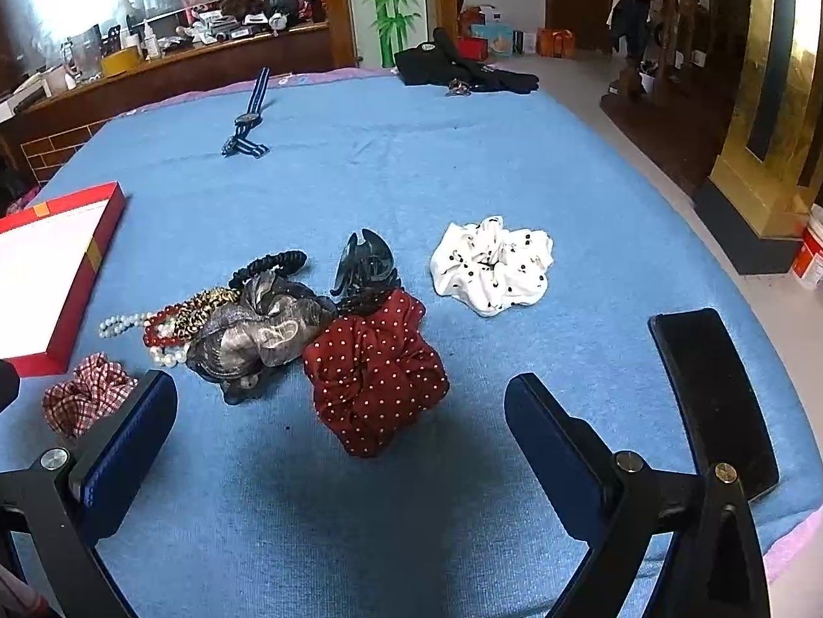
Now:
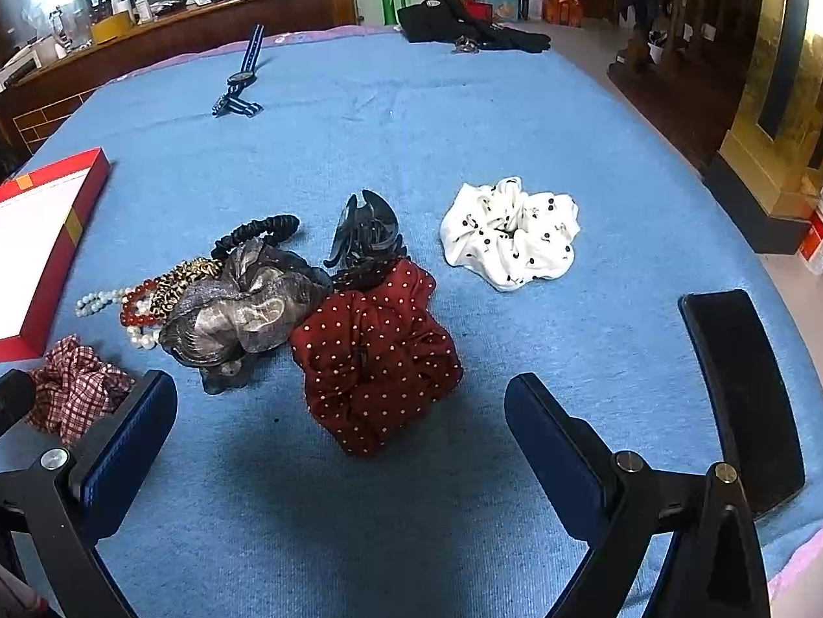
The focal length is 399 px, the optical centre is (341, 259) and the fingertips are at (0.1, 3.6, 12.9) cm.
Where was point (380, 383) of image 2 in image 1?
[378, 392]
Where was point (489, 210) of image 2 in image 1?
[473, 246]
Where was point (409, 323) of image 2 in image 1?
[403, 343]
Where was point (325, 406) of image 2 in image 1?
[331, 412]
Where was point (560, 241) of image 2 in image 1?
[535, 272]
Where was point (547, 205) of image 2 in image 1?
[524, 240]
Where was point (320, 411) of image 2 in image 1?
[327, 416]
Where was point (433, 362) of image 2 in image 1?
[423, 375]
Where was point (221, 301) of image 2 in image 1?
[244, 323]
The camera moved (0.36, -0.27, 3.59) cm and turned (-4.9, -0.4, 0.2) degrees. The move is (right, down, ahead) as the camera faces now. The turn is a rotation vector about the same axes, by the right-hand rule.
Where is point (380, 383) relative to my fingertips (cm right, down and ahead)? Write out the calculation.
Match in image 1: (378, 392)
Lens distortion: small
Corrected for the turn = (378, 392) rotated by (4.9, 0.4, -0.2) degrees = (380, 355)
Shift in y = 355 − 383 = -28 px
Pixels from centre = 355 − 259 = 96 px
Depth = (focal length × move down − pixels from centre × move ahead) / shift = (399 × (-0.27) − 96 × 3.59) / (-28) = (-107.73 − 344.64) / (-28) = -452.37 / (-28) = 16.2 cm
Right of the camera ≈ 1.6 cm
Down from the camera ≈ 5.2 cm
Offset = (right, down, depth) − fingertips = (1.6, 5.2, 16.2) − (0.1, 3.6, 12.9) = (1.5, 1.6, 3.3) cm
Would the fingertips close on that exact spot? no
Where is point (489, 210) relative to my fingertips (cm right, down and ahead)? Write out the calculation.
Match in image 1: (473, 246)
Lens distortion: too large to triangulate
Estimated depth ≈ 23.3 cm
Right of the camera ≈ 9.2 cm
Down from the camera ≈ -3.0 cm
Offset = (right, down, depth) − fingertips = (9.2, -3.0, 23.3) − (0.1, 3.6, 12.9) = (9.1, -6.6, 10.4) cm
Would the fingertips close on that exact spot? no
